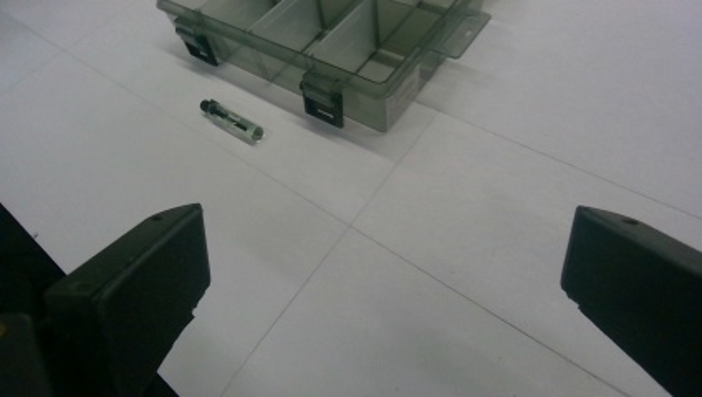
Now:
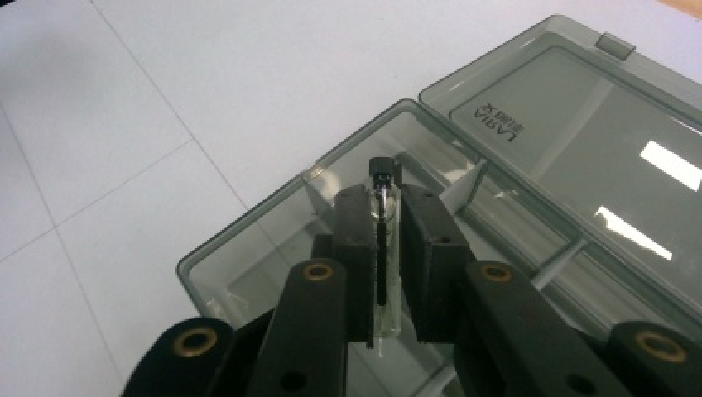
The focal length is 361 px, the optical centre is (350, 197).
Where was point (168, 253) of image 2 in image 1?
[146, 41]
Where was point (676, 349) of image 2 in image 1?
on the gripper
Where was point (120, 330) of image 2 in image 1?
[125, 77]
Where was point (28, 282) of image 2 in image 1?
[55, 76]
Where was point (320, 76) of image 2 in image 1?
out of view
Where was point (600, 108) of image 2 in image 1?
out of view
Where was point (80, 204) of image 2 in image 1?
[78, 37]
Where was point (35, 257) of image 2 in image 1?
[55, 66]
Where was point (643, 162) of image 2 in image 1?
out of view
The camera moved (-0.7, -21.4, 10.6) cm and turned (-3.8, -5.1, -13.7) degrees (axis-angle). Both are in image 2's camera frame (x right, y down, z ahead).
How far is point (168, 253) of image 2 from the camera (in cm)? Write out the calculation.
In image 1: (146, 41)
Lens distortion: small
Corrected for the turn = (146, 41) rotated by (3.8, 5.1, 13.7) degrees = (224, -22)
Disparity in y = -22 - 253 = -275 px
Pixels from centre = -22 - 197 = -219 px
Depth = (focal length * move down - pixels from centre * move ahead) / disparity = (361 * (-21.4) - (-219) * 10.6) / (-275) = (-7725.4 - (-2321.4)) / (-275) = -5404 / (-275) = 19.7 cm
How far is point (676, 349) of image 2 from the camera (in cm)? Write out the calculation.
In image 1: it moves with the camera, so can't triangulate
Estimated depth: about 5.3 cm
